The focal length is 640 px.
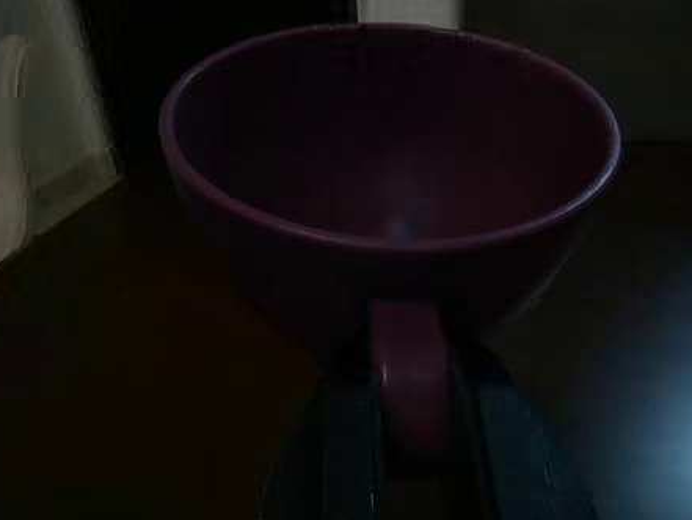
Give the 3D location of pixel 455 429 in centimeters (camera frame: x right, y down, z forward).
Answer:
(1.4, 2.2, 8.3)

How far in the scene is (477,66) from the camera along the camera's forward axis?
6.61 inches

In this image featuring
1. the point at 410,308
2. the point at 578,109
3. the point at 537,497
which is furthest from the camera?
the point at 578,109

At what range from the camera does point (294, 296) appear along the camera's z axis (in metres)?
0.11

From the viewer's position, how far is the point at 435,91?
0.569ft

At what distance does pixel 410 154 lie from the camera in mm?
182

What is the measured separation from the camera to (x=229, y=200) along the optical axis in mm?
109

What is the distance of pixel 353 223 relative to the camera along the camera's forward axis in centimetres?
18.9

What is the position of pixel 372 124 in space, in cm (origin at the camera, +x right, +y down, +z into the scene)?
(0.7, -3.8, 17.9)

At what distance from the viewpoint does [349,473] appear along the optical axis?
0.236 ft

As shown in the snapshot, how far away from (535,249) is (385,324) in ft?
0.10

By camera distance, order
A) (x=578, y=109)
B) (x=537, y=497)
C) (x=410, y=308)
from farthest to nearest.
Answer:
1. (x=578, y=109)
2. (x=410, y=308)
3. (x=537, y=497)

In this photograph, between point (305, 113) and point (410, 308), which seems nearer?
point (410, 308)

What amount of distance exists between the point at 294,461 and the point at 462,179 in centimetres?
11.8

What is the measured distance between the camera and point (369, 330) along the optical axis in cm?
10.1

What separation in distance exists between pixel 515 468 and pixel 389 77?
0.13m

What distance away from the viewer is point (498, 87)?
0.17 meters

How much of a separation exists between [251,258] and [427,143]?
83 millimetres

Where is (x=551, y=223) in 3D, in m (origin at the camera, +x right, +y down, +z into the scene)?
(0.034, -0.006, 0.107)

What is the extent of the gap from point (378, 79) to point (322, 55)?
1.7cm

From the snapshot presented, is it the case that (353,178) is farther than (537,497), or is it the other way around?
(353,178)

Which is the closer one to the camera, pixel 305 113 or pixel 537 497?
pixel 537 497
